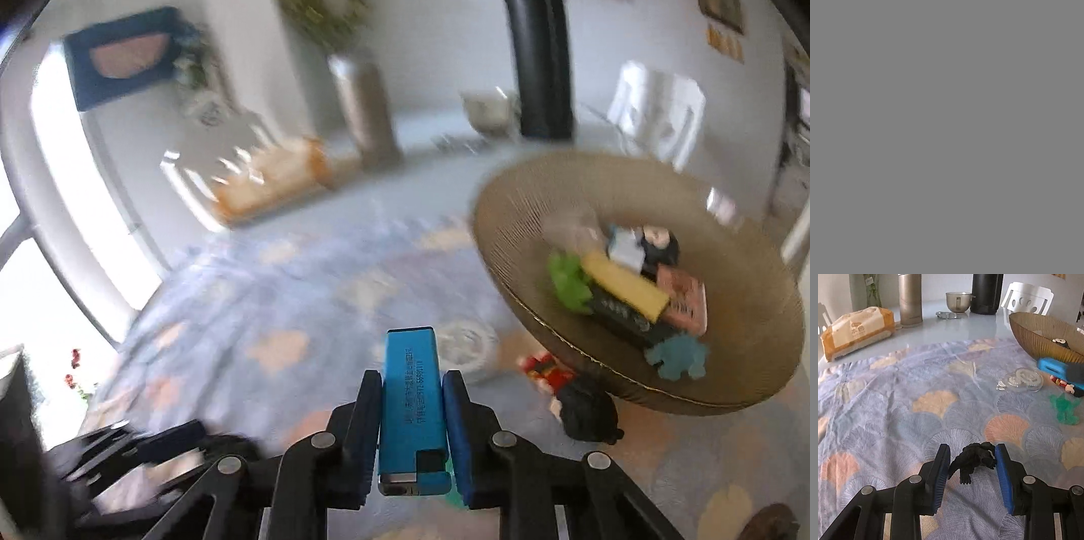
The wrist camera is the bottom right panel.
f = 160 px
which farther point column 862, row 342 vs the box @ column 1029, row 380: Point column 862, row 342.
estimated depth of the tissue pack @ column 858, row 331: 30.9 cm.
real distance the wide brown ribbed bowl @ column 1037, row 340 to the box @ column 1029, row 380: 6.2 cm.
the steel flask @ column 910, row 294 camera depth: 36.7 cm.
viewer distance to the wide brown ribbed bowl @ column 1037, row 340: 20.1 cm.
